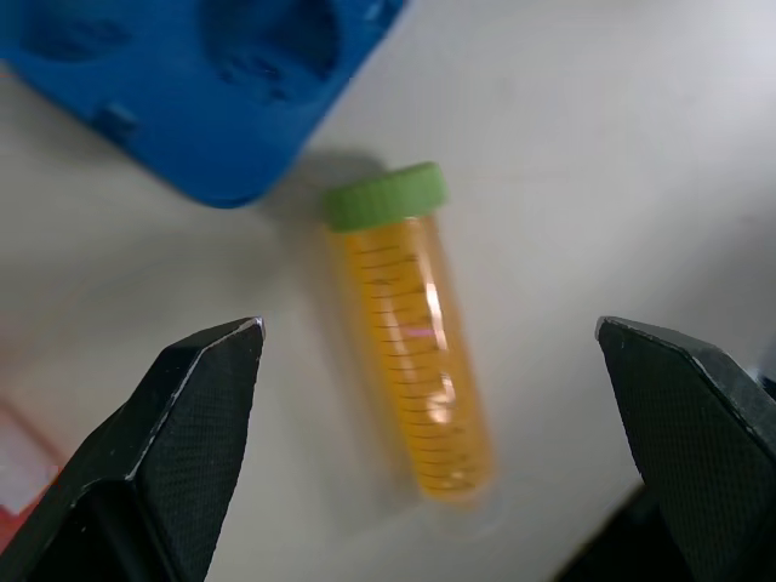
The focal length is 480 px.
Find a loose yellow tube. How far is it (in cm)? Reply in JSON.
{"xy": [412, 364], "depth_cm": 14.9}
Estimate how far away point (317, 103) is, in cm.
11.5
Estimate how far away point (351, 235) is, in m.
0.14
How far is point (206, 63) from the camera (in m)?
0.10
